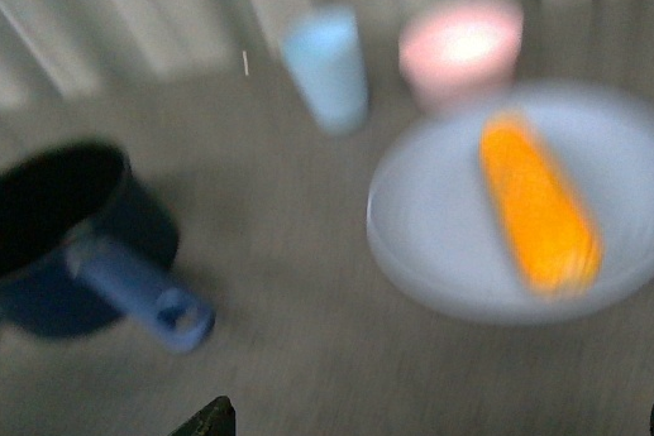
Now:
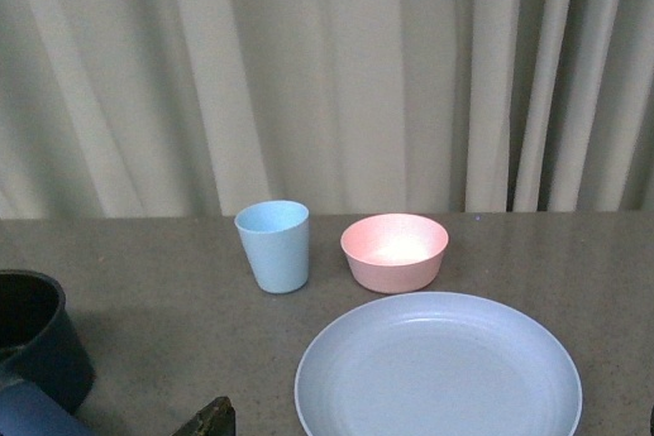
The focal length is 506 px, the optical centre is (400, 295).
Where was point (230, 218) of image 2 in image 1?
[277, 49]
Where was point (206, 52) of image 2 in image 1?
out of view
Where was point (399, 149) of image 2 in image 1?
out of view
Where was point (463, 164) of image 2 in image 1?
out of view
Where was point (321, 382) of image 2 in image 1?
[396, 209]
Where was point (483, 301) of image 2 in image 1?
[570, 95]
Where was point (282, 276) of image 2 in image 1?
[339, 99]
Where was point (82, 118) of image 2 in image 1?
out of view
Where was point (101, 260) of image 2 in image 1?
[163, 118]
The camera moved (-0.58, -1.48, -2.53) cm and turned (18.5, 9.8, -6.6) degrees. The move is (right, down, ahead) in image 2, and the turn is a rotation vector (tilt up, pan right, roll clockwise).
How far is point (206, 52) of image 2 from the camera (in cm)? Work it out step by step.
In image 1: out of view, so can't triangulate
Estimated depth: about 58.3 cm
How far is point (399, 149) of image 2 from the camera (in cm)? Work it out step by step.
In image 1: out of view, so can't triangulate
Estimated depth: about 65.7 cm
